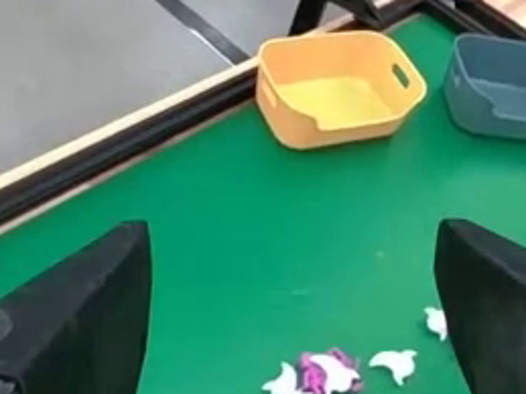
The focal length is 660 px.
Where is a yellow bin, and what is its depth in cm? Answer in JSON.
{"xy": [342, 88], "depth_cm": 69.8}
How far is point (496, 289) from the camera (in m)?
0.085
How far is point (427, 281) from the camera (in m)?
0.556
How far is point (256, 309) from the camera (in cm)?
51.1
